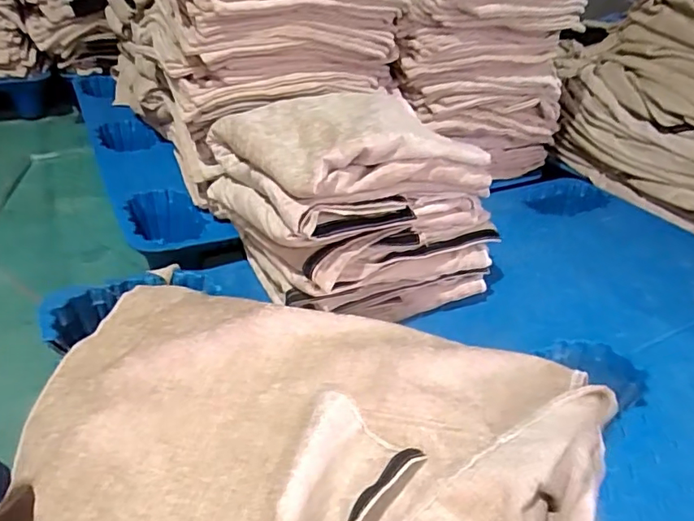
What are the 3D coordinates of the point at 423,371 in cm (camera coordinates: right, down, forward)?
(9.5, 13.8, 66.3)

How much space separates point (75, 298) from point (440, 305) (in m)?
0.559

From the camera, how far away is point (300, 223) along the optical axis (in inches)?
25.75

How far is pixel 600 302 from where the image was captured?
88.1 centimetres

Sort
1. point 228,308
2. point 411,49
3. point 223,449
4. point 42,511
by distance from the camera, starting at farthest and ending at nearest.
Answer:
1. point 411,49
2. point 228,308
3. point 223,449
4. point 42,511

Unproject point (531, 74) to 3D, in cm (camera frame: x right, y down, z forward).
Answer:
(38.6, -38.8, 111.6)

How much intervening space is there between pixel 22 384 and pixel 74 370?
11.12 inches

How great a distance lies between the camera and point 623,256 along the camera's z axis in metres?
1.021

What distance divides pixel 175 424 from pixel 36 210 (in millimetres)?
955

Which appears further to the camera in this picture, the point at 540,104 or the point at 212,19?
the point at 540,104

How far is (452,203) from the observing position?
0.762 metres

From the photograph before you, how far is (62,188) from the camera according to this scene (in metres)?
1.403

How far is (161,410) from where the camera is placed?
619 mm

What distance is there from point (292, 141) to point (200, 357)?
314mm

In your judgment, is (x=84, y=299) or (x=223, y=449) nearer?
(x=223, y=449)

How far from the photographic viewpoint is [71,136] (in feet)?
5.563

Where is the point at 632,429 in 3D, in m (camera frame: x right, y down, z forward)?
(0.351, 0.208, 0.660)

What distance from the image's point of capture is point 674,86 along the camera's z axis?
1.157m

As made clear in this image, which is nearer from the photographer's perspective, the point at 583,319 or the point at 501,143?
the point at 583,319

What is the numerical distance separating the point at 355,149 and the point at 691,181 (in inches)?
32.78

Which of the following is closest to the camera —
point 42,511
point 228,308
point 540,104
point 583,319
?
point 42,511

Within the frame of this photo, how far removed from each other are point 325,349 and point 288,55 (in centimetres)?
54.1

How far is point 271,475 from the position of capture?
0.577 m
